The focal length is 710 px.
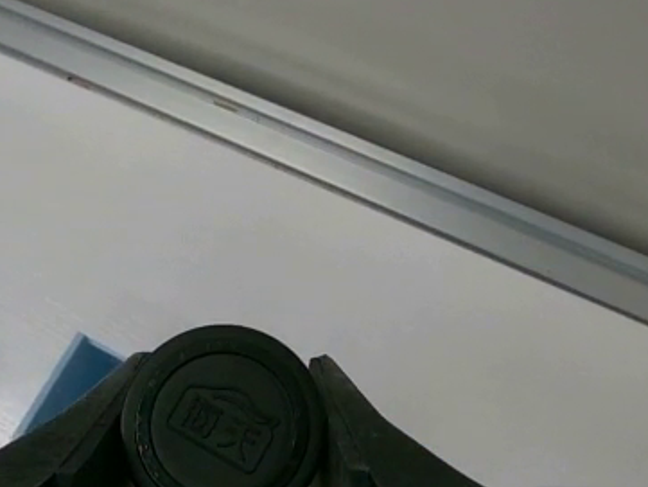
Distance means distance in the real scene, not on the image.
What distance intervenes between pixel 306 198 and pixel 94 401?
0.34 meters

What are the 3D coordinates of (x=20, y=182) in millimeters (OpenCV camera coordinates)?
(-198, -40, 446)

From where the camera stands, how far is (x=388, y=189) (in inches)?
17.88

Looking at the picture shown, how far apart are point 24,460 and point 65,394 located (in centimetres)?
25.6

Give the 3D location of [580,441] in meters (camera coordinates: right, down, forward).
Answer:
(0.136, 0.106, 0.384)

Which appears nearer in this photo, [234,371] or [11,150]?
[234,371]

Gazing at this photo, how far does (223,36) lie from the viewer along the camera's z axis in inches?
18.14

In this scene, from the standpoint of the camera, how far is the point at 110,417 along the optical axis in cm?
10.3

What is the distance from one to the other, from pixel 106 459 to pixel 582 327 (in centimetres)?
36.2

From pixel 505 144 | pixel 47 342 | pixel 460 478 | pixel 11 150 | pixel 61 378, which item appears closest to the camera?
pixel 460 478

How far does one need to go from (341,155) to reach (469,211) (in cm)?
8.9

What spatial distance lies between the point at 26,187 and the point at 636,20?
35.5 centimetres

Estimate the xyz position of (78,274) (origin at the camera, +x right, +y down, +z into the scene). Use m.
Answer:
(-0.151, 0.019, 0.420)

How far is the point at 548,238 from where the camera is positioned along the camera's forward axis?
17.57 inches

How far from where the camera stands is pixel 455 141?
446 mm

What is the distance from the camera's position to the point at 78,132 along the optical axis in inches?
18.24

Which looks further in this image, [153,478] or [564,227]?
[564,227]

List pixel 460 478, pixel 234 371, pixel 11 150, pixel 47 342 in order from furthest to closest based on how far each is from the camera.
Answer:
pixel 11 150, pixel 47 342, pixel 234 371, pixel 460 478

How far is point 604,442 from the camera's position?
1.259ft

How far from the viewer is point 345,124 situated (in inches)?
19.18

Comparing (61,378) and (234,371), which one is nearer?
(234,371)

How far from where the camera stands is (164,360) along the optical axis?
0.11 metres

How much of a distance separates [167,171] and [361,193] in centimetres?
12.5
